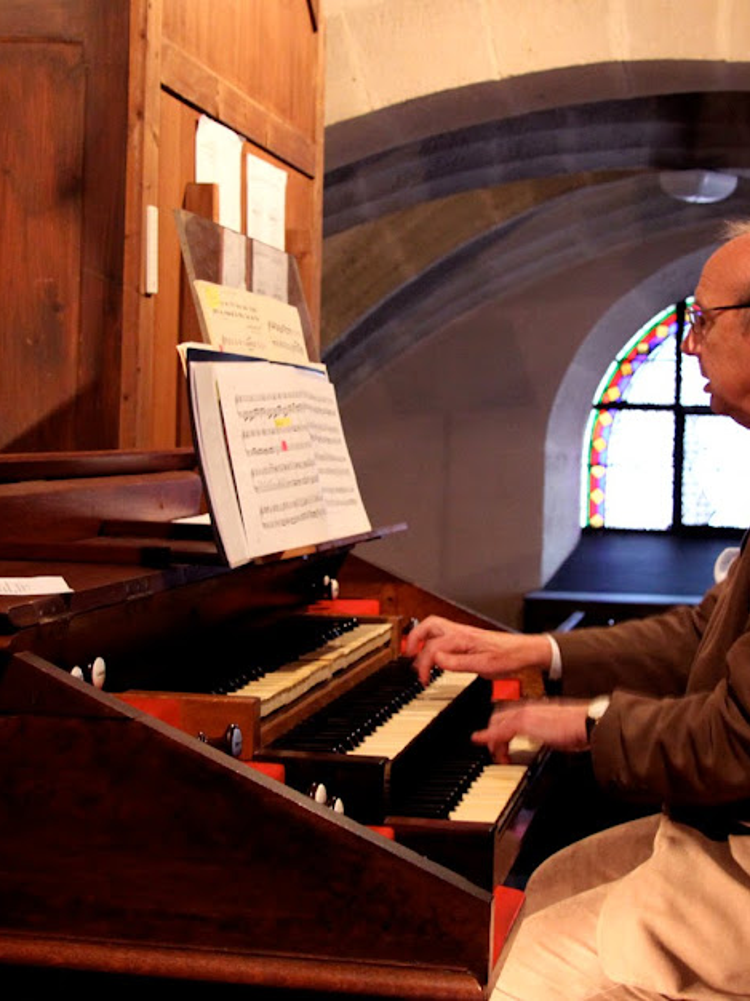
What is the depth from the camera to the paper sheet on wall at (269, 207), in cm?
380.3
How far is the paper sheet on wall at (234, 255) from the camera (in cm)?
307.0
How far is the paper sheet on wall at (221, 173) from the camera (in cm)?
353.5
